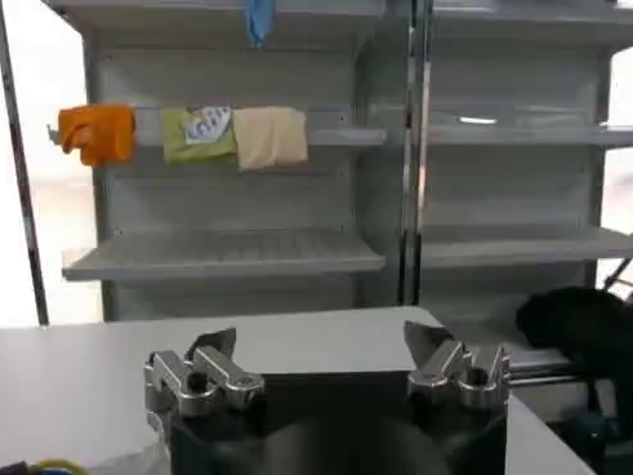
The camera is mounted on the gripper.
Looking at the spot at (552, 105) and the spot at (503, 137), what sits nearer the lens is the spot at (503, 137).
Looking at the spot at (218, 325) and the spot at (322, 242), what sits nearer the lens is the spot at (218, 325).
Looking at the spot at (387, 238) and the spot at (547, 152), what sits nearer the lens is the spot at (387, 238).
